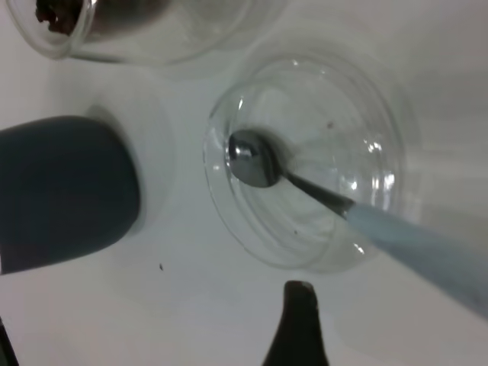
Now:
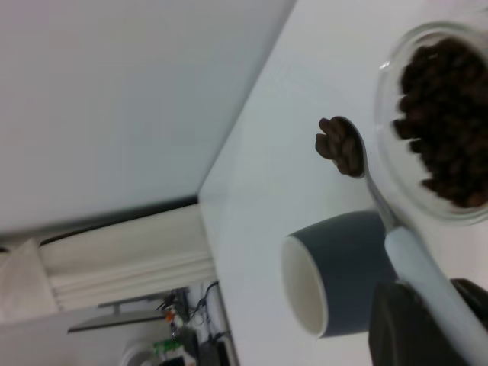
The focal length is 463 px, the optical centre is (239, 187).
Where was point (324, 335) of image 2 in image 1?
[5, 264]
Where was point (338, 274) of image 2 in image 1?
[13, 185]
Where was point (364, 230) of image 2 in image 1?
[56, 134]
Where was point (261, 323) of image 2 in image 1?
[19, 288]
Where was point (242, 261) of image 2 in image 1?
out of view
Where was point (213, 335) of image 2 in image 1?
out of view
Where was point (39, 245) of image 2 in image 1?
out of view
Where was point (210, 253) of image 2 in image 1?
out of view
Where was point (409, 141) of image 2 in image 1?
out of view
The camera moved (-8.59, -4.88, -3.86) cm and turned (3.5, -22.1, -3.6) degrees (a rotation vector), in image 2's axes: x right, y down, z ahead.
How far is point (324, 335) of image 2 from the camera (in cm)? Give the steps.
Match in image 1: (5, 264)
Lens distortion: small
Corrected for the turn = (5, 264) rotated by (-3.5, 22.1, 3.6) degrees = (195, 276)
Shift in x = 195 - 324 = -129 px
Pixels from centre = 195 - 239 = -44 px
Depth = (focal length * move right - pixels from centre * move ahead) / shift = (463 * (-8.59) - (-44) * (-3.86)) / (-129) = (-3977.17 - 169.84) / (-129) = -4147.01 / (-129) = 32.1 cm
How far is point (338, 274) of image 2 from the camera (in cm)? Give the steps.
Match in image 1: (13, 185)
Lens distortion: small
Corrected for the turn = (13, 185) rotated by (-3.5, 22.1, 3.6) degrees = (207, 205)
Shift in x = 207 - 338 = -131 px
Pixels from centre = 207 - 239 = -32 px
Depth = (focal length * move right - pixels from centre * move ahead) / shift = (463 * (-8.59) - (-32) * (-3.86)) / (-131) = (-3977.17 - 123.52) / (-131) = -4100.69 / (-131) = 31.3 cm
